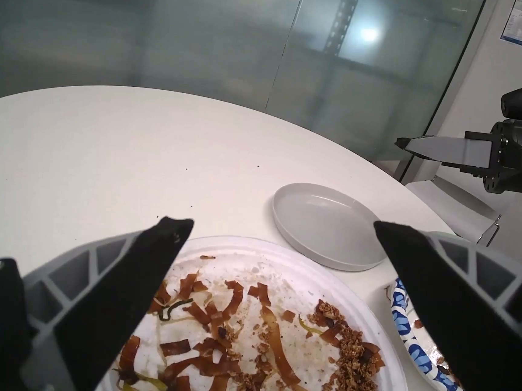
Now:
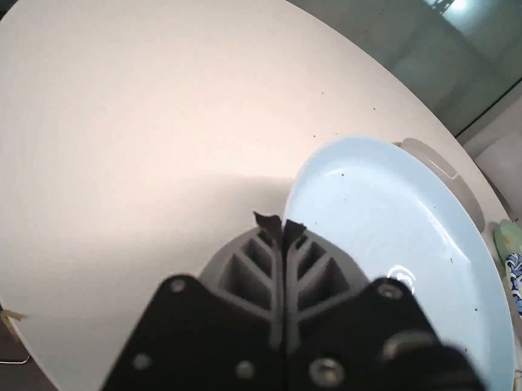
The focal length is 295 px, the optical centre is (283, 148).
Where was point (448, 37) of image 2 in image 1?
[355, 72]
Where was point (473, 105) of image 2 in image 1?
[413, 124]
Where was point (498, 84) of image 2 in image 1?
[428, 96]
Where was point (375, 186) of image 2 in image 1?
hidden
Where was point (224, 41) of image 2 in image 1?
[72, 148]
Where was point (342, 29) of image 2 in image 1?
[248, 98]
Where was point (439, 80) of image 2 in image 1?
[367, 113]
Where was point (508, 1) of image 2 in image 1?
[399, 20]
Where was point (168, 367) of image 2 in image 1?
on the gripper
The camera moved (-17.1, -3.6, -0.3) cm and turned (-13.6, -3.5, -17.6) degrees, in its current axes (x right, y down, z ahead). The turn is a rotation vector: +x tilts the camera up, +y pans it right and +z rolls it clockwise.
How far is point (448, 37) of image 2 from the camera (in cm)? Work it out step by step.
Match in image 1: (355, 72)
Lens distortion: too large to triangulate
Depth ≈ 120.7 cm
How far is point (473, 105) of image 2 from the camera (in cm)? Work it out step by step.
Match in image 1: (413, 124)
Lens distortion: too large to triangulate
Depth ≈ 181.4 cm
